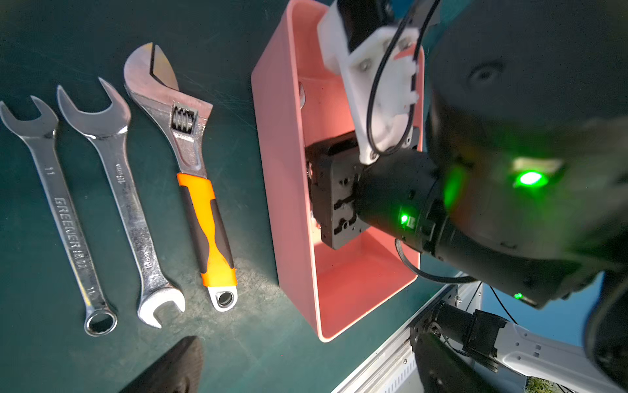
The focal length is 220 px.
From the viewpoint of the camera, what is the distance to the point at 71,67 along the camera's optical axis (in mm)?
136

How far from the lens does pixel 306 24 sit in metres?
0.153

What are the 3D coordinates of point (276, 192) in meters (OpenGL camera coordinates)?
(-0.032, 0.011, -0.200)

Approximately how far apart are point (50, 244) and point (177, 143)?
98mm

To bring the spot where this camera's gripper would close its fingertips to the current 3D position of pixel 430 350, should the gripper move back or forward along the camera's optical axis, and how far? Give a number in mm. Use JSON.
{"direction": "back", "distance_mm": 20}

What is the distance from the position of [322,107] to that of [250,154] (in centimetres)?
9.9

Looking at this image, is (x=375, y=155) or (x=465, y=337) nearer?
(x=375, y=155)

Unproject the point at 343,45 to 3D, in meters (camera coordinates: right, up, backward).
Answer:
(0.019, 0.085, -0.126)

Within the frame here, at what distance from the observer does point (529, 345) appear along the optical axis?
1.208 feet

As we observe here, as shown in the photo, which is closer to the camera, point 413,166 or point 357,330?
point 413,166

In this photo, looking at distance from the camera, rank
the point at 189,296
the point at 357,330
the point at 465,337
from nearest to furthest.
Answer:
the point at 189,296, the point at 357,330, the point at 465,337

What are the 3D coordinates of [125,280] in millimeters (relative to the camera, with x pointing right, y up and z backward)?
(-141, -53, -167)

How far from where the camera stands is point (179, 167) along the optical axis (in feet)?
0.578

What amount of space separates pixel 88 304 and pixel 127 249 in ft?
0.134

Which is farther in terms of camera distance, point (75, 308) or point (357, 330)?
point (357, 330)

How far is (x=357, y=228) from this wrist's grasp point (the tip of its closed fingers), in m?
0.093

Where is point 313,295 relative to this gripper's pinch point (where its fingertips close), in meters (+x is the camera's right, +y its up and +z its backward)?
(0.002, -0.016, -0.077)

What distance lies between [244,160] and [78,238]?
126mm

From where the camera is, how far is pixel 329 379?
1.057 ft

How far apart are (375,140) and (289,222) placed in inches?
3.62

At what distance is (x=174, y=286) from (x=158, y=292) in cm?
1.2

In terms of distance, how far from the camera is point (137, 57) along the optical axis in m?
0.146

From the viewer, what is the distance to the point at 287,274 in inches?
8.50

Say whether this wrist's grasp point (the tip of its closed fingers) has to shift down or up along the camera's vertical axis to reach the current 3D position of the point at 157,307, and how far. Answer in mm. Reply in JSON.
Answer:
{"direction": "down", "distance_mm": 28}

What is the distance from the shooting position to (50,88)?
132mm

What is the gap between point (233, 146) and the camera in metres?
0.199

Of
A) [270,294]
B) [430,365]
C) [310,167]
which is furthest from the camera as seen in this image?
[270,294]
